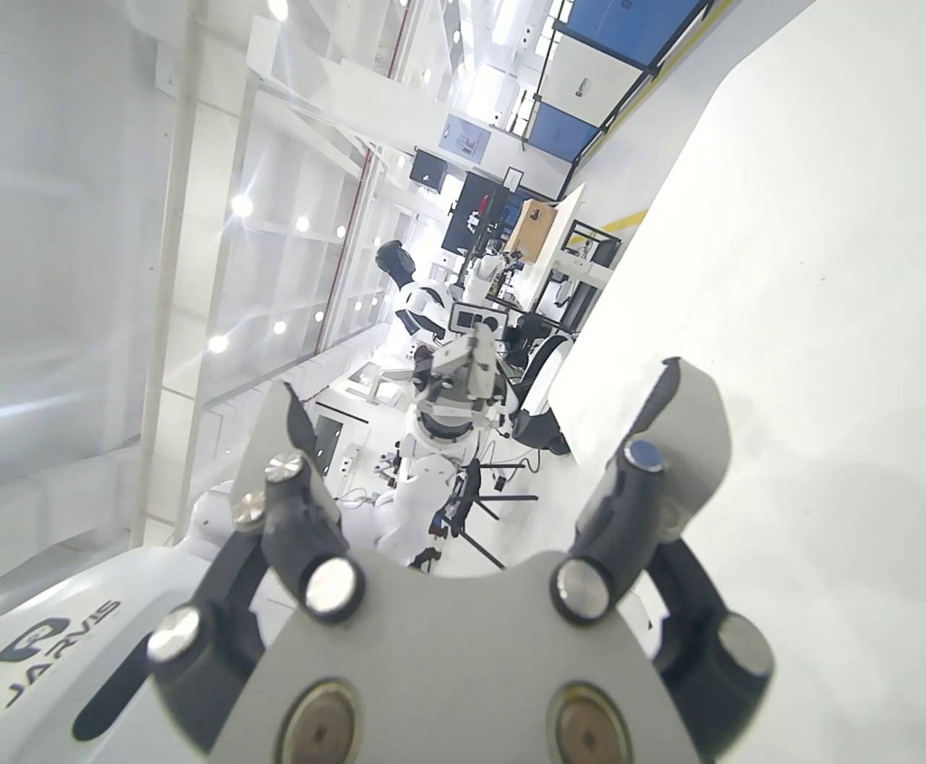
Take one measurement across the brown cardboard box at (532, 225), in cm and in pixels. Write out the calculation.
Real size ≈ 31.8 cm
Endpoints: (521, 252), (542, 202)
Size in the image = √((542 - 521)² + (252 - 202)²) = 54 px
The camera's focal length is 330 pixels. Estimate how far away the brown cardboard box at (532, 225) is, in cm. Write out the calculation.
Depth = focal length · real size / size in the image = 330 · 31.8 / 54 = 194.3 cm
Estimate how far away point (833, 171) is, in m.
0.25
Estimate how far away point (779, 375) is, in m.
0.23
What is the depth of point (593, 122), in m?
4.11
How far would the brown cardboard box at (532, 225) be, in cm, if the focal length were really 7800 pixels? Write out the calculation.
Depth = focal length · real size / size in the image = 7800 · 31.8 / 54 = 4593.3 cm
